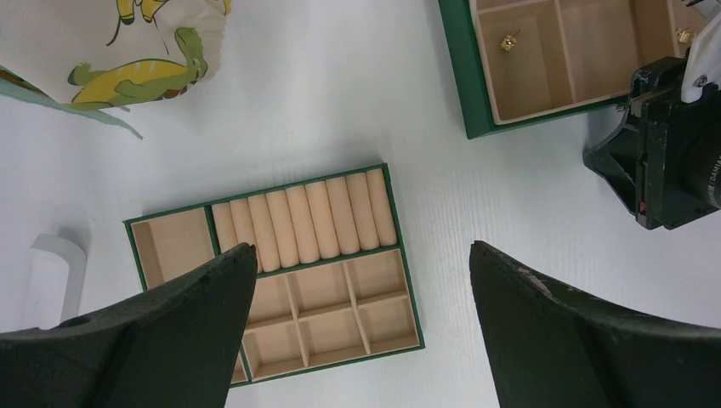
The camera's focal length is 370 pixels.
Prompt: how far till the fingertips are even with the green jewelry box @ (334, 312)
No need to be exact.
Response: 0.04m.

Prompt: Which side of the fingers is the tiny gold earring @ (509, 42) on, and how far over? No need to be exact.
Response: Right: 0.12m.

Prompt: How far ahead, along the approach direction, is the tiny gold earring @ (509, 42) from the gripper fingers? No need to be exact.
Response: 0.21m.

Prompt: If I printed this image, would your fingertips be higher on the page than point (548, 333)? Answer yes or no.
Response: Yes.

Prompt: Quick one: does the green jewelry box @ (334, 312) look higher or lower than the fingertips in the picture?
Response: Lower.

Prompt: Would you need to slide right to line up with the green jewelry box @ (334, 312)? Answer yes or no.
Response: No.

